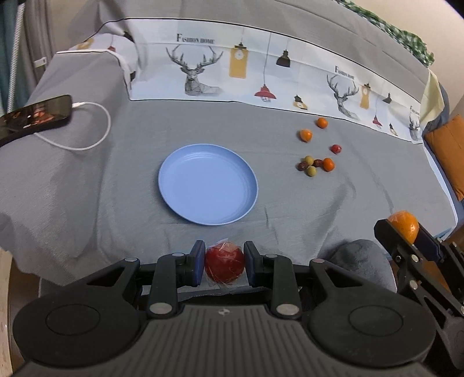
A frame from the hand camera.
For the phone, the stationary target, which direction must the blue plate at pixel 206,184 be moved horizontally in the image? left
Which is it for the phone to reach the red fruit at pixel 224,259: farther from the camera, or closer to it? closer
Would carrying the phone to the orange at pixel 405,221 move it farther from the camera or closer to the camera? closer
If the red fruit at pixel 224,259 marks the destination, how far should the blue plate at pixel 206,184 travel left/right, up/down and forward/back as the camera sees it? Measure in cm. right 3.8 cm, down 6.3 cm and back 30.2 cm
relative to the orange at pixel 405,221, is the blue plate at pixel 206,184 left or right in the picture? left
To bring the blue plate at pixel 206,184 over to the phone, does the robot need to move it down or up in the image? up
